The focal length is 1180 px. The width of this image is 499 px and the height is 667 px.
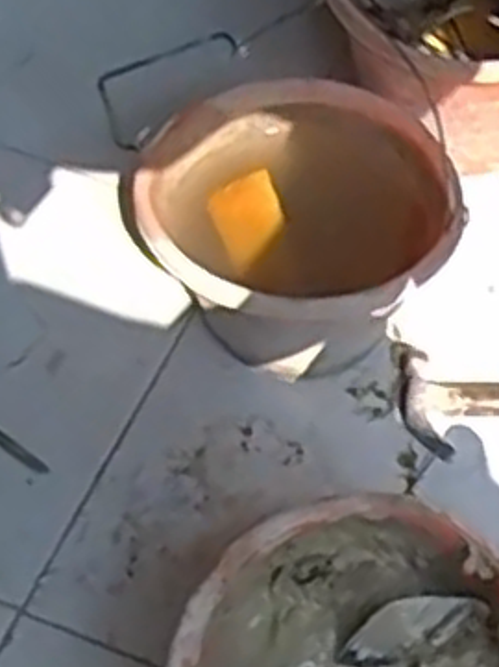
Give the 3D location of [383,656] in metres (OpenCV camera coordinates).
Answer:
(0.091, 0.221, 0.793)

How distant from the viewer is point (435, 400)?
0.982 meters

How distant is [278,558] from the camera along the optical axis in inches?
31.34

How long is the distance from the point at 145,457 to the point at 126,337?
4.95 inches

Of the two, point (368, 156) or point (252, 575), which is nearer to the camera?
point (252, 575)

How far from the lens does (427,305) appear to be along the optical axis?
1044mm

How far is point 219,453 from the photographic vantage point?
0.991 metres

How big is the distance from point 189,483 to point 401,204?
29.5cm

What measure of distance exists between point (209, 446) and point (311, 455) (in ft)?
0.280

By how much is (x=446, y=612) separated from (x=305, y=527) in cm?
11.0

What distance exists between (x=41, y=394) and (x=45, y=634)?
21.7 centimetres

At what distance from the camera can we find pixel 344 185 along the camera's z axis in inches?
39.79

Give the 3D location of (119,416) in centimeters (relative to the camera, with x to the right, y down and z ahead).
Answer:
(-11.0, 7.1, 101.9)

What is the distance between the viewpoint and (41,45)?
1302mm

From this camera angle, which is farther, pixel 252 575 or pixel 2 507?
pixel 2 507

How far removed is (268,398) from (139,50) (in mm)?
472

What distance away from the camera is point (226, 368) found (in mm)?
1039

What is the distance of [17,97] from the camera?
127.4cm

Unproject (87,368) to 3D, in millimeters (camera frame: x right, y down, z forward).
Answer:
(-140, 31, 1051)

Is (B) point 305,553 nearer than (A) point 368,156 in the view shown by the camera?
Yes

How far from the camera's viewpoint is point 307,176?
1011mm
